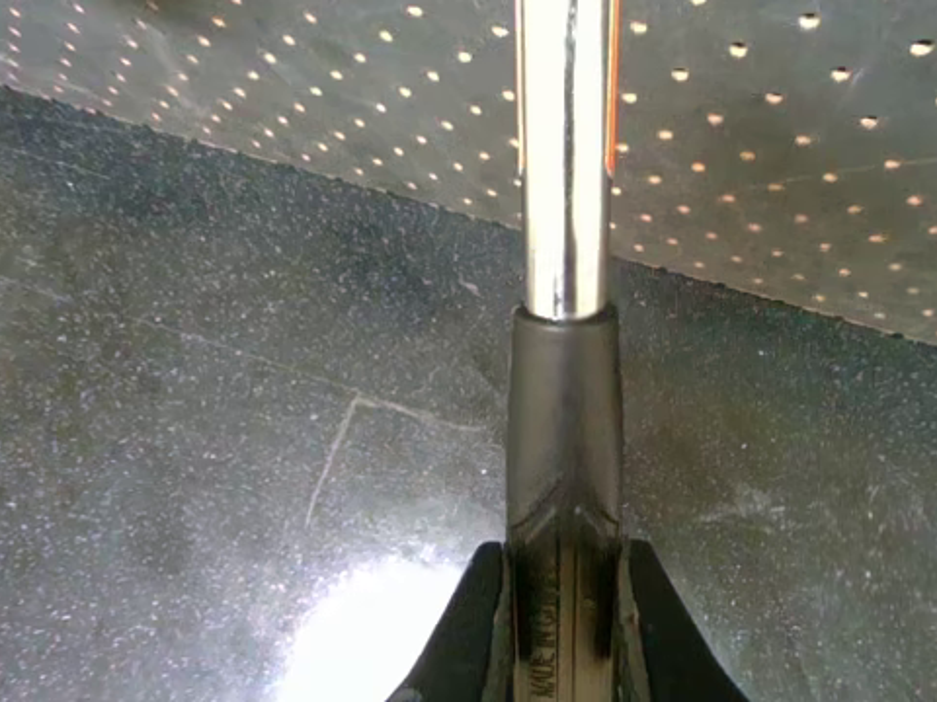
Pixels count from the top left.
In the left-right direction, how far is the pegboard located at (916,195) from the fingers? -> right: 10.1cm
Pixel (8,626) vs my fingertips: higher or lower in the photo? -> lower
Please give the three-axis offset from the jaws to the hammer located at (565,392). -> right: 0.0cm / up: 3.4cm / back: 0.8cm
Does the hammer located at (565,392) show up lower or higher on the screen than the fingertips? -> higher
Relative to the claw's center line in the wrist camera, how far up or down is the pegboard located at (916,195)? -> up: 2.7cm
